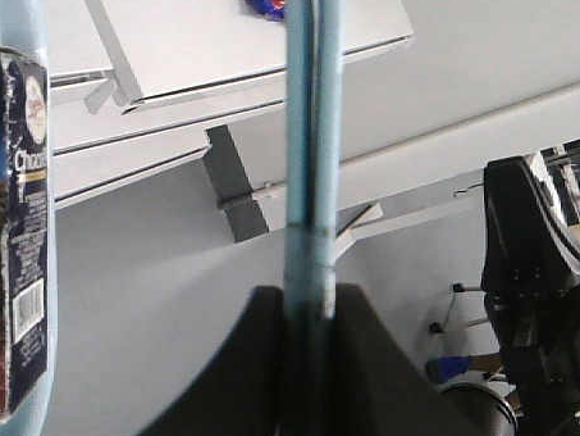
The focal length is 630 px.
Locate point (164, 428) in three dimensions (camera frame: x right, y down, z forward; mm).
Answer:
(-15, 25, 77)

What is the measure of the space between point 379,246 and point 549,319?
2.194m

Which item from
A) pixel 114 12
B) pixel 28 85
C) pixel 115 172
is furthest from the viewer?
pixel 115 172

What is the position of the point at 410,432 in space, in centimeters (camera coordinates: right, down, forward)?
(1.3, 2.4, 7.2)

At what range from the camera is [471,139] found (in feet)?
4.655

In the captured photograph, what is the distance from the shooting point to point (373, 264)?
96.05 inches

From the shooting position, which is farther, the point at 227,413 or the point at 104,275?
the point at 104,275

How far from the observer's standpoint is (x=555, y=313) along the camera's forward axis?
351mm

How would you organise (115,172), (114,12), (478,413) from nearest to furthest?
(478,413) → (114,12) → (115,172)

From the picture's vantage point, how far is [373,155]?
1527 mm

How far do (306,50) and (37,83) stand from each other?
0.157m

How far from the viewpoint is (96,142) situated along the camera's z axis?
859mm

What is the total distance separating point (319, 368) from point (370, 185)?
57.80 inches

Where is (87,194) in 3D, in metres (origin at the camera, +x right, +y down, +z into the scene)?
(-0.370, -0.044, 1.171)

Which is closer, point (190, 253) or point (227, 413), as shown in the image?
point (227, 413)

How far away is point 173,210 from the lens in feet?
5.244

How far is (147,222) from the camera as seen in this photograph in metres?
1.511

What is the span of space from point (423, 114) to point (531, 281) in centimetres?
113.7

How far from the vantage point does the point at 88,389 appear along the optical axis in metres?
1.265

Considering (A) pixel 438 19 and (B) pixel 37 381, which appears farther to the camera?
(A) pixel 438 19

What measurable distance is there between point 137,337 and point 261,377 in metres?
1.370

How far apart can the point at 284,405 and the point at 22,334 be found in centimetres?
16.4

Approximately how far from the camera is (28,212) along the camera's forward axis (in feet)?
0.765
